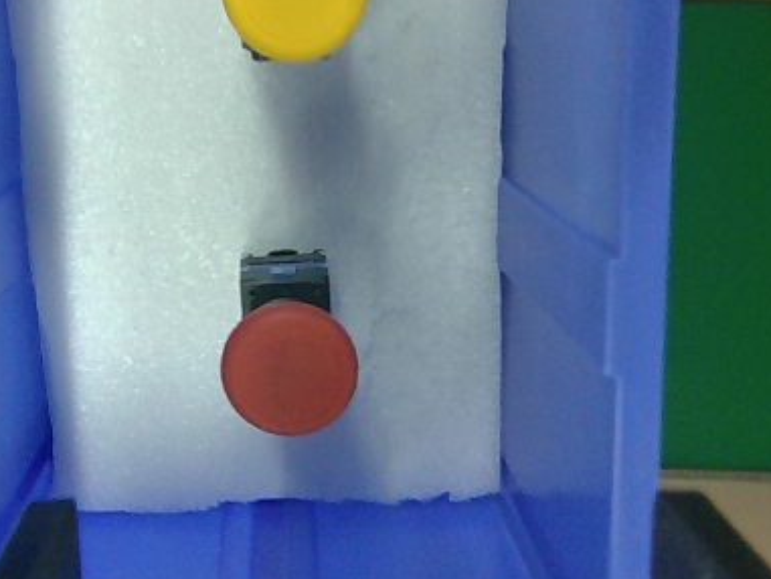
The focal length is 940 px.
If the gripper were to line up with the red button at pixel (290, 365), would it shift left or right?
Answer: left
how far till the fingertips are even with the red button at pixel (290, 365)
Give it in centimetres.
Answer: 9.9 cm
